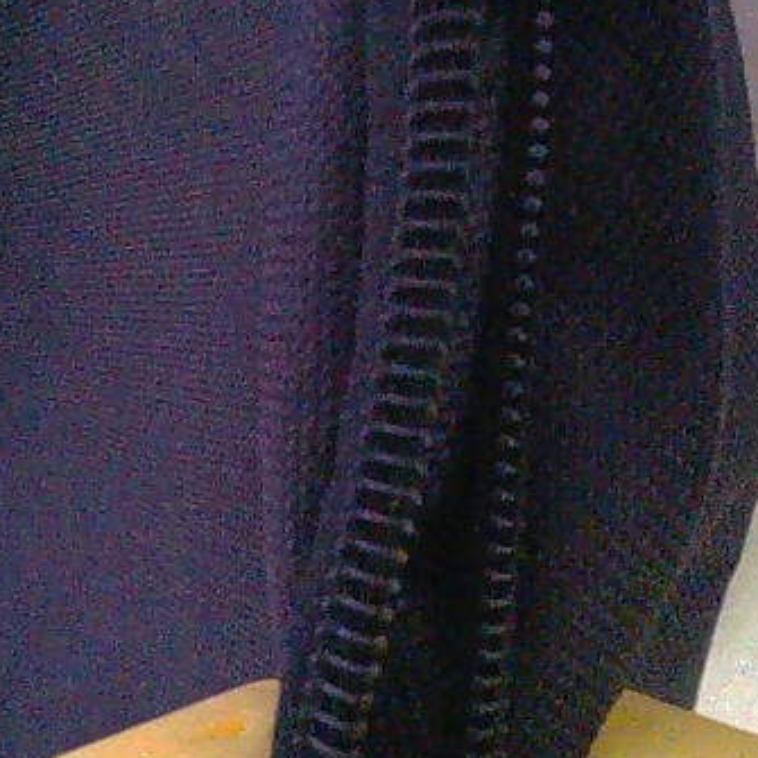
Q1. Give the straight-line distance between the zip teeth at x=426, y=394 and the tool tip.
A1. Close to 0.046 m.

